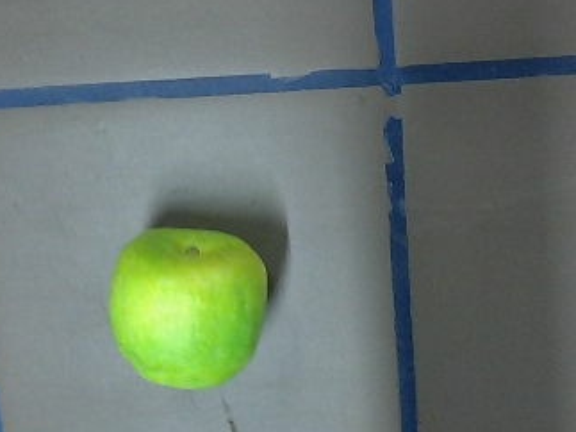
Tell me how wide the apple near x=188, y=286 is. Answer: 75mm.
